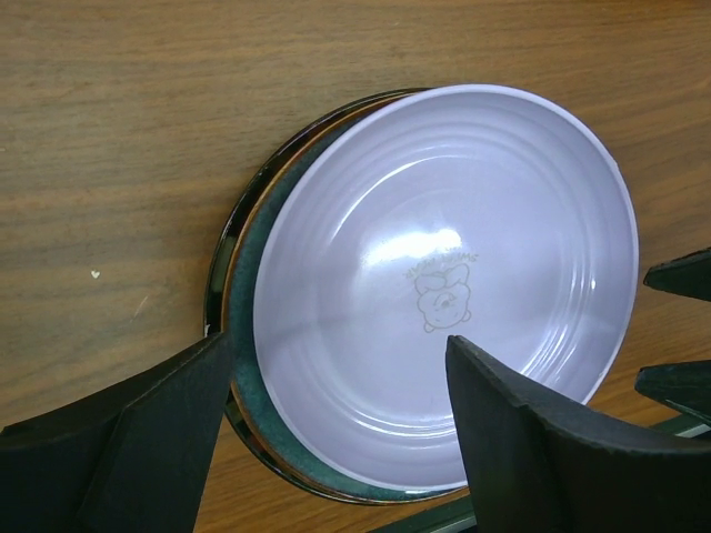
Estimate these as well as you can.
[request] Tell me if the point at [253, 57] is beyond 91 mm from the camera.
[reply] yes
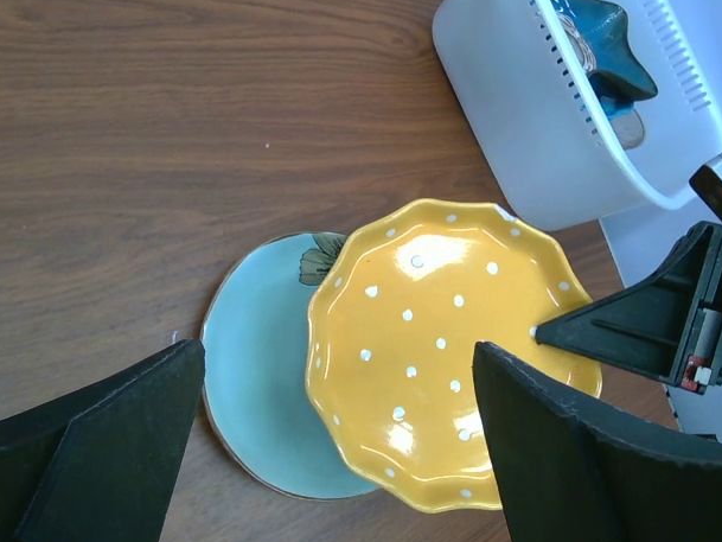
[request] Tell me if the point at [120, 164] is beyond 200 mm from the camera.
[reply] yes
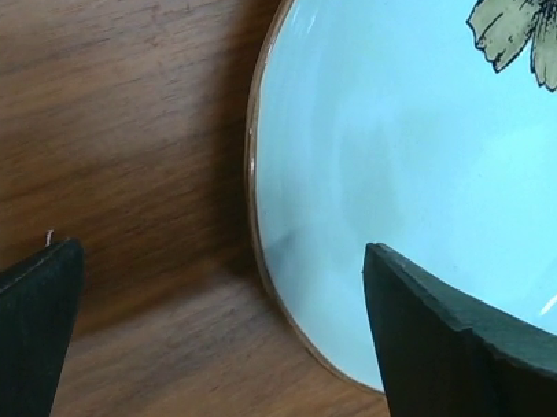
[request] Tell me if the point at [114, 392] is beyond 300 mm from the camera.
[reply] no
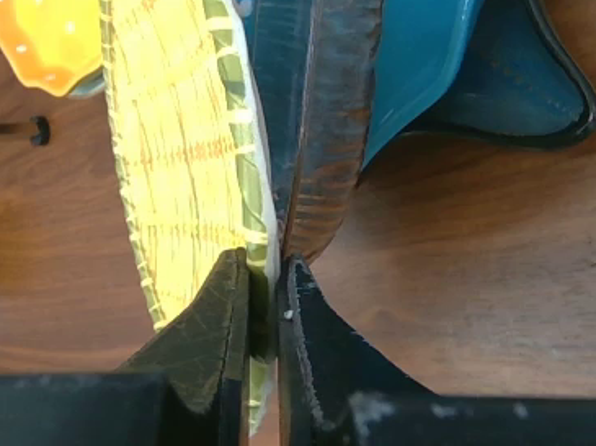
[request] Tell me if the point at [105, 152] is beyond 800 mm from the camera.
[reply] no
